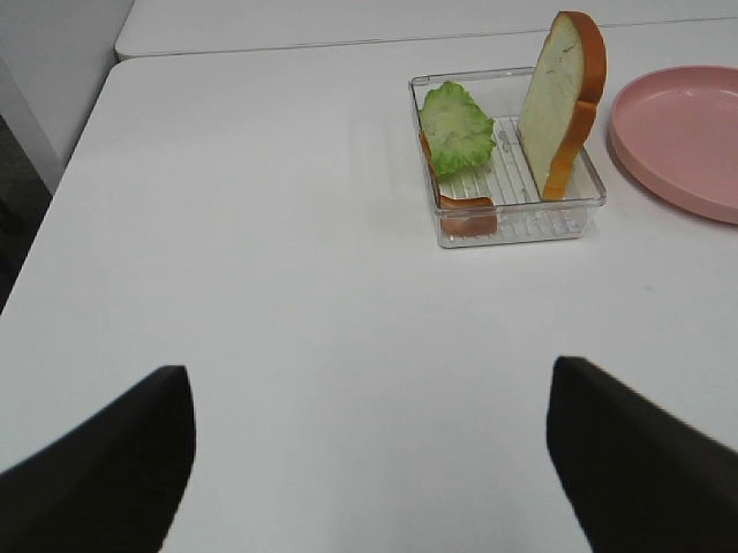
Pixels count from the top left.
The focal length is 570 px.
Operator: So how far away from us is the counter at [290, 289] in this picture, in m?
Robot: It's about 0.452 metres away.
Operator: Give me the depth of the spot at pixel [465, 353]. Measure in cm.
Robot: Maybe 40.9 centimetres.
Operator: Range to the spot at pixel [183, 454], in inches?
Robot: The spot at pixel [183, 454] sits about 4.5 inches away.
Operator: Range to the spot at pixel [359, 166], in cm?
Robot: I'd say 55.0 centimetres.
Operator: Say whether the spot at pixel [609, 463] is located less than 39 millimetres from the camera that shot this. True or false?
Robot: False.
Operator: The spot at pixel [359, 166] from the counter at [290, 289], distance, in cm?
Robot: Looks like 15.8 centimetres.
